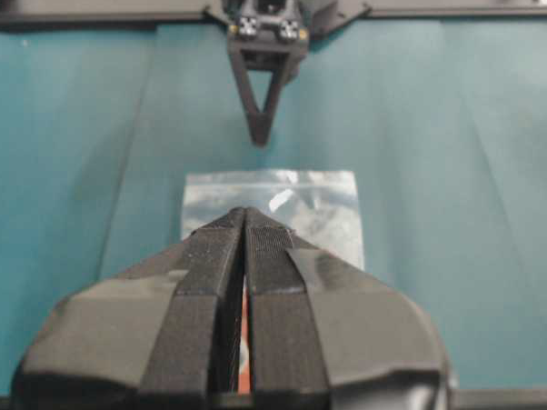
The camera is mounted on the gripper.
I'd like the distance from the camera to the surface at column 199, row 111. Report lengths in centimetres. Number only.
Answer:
54.5
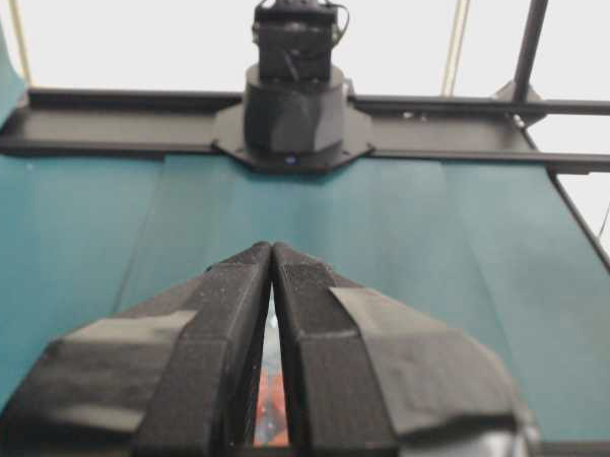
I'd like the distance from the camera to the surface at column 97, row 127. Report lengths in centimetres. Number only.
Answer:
81.4
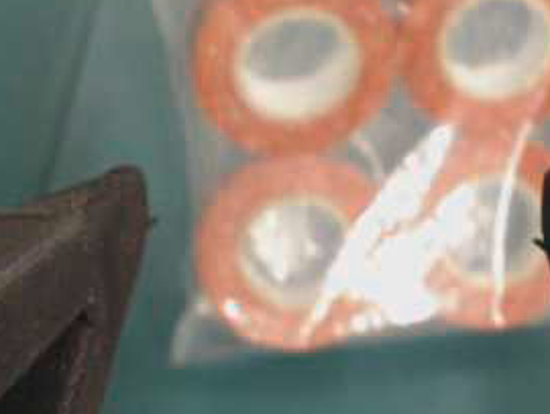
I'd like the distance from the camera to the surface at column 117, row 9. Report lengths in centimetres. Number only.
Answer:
45.2
